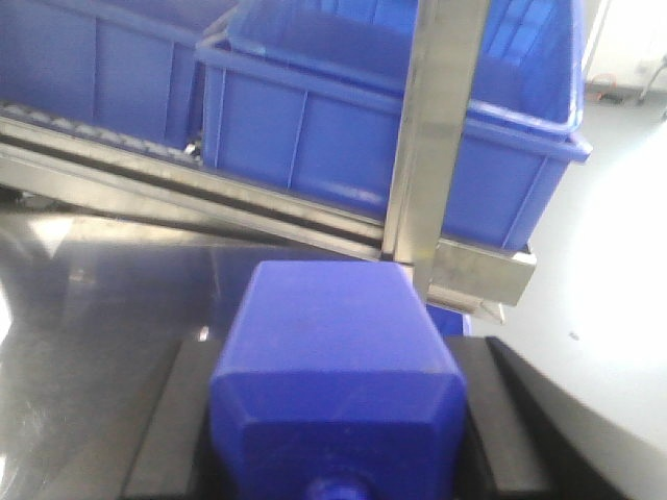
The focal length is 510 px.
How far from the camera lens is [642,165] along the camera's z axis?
261.6cm

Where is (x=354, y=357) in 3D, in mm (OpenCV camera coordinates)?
(3, 21, 86)

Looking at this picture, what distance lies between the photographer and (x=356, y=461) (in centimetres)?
8.0

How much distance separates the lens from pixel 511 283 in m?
0.63

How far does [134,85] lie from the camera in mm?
682

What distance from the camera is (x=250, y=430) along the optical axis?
7.7cm

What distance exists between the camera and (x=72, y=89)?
692 millimetres

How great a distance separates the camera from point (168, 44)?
0.65 metres

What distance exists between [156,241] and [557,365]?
1.21 m

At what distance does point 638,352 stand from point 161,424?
5.550ft

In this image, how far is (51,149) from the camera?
0.66 m

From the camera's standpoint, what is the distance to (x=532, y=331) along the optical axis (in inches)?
60.20

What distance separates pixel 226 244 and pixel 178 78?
0.23 meters

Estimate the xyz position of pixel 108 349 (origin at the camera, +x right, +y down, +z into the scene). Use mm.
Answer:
(-190, 99, 440)

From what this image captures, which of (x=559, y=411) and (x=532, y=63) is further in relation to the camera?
(x=532, y=63)

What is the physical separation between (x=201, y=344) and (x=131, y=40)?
0.65m

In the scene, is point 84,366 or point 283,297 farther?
point 84,366

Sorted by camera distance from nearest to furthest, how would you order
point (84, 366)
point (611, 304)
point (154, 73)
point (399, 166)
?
point (84, 366) < point (399, 166) < point (154, 73) < point (611, 304)

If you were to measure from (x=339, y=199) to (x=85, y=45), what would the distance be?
14.76 inches

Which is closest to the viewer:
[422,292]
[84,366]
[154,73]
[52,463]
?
[52,463]

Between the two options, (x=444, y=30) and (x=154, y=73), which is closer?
(x=444, y=30)

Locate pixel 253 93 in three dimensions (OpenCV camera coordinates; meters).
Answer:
(-0.094, -0.163, 0.607)

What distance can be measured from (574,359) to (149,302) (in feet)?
4.25
